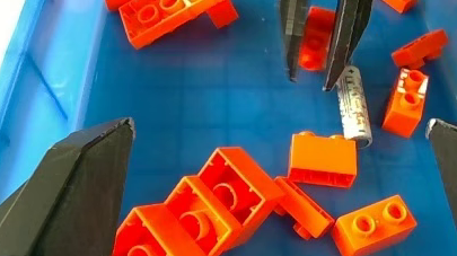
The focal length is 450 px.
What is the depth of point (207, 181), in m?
0.18
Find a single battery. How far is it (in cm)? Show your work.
Pixel: (353, 103)
Opposite edges: (338, 109), (366, 104)
Size in the image = √((366 - 338)² + (109 - 104)²) = 28 px
True size ≈ 1.4 cm
Distance = focal length × true size / size in the image = 450 × 1.4 / 28 = 22.5 cm
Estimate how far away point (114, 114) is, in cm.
23.0
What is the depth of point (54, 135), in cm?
19.8
